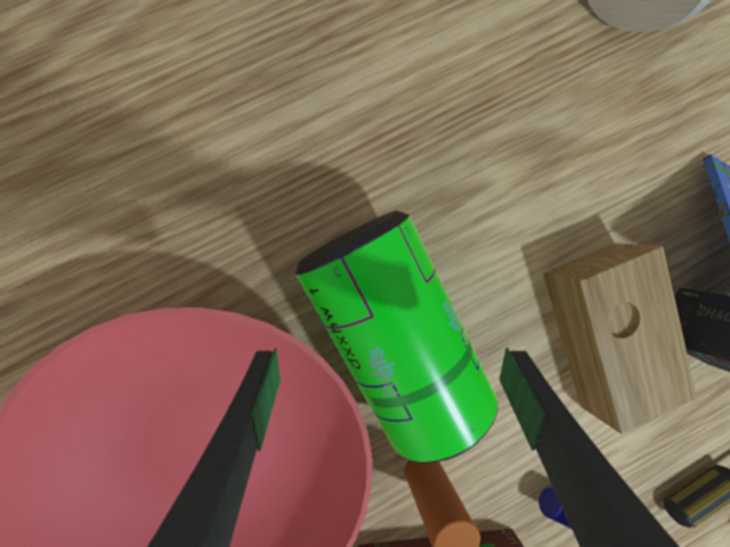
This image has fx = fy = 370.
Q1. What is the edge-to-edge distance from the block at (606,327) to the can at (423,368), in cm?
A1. 7

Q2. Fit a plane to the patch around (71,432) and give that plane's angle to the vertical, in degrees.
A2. 50

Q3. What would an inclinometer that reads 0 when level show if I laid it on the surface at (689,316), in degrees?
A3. 90

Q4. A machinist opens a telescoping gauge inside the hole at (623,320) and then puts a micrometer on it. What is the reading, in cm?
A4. 2

